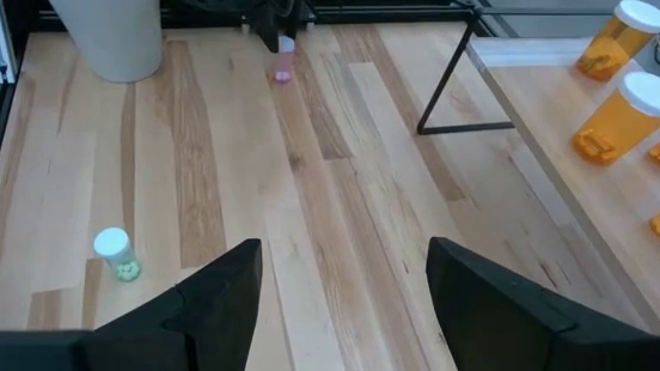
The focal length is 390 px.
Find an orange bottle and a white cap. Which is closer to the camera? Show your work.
Orange bottle: pixel (646, 102), depth: about 27.8 cm
White cap: pixel (641, 14), depth: about 35.9 cm
Depths: 27.8 < 35.9
Closer: orange bottle
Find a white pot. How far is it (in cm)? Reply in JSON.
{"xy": [109, 13], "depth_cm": 42.3}
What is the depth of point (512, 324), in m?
0.068
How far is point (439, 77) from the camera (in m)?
0.614
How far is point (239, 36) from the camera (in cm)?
60.6
